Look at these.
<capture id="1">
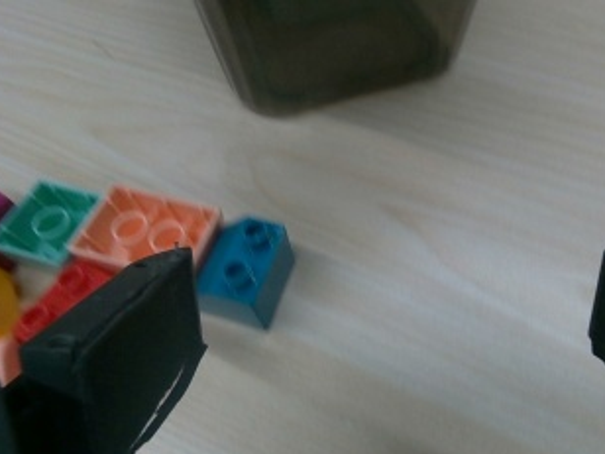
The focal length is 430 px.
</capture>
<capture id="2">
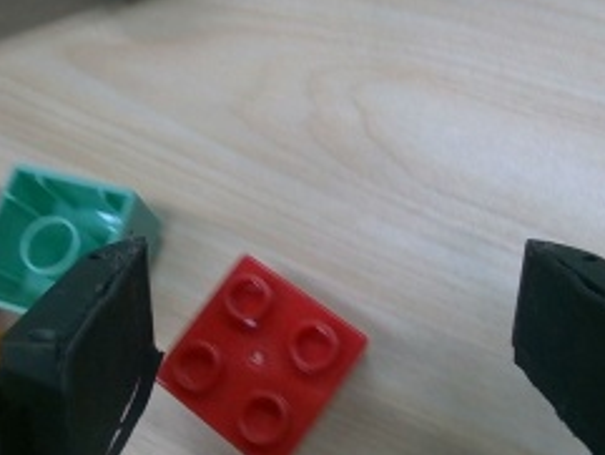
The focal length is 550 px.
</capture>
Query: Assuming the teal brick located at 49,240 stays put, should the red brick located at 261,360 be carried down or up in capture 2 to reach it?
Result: up
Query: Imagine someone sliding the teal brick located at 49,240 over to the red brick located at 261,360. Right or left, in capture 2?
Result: right
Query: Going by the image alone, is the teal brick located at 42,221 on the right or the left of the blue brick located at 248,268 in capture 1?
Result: left
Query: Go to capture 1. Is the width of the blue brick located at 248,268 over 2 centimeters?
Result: yes
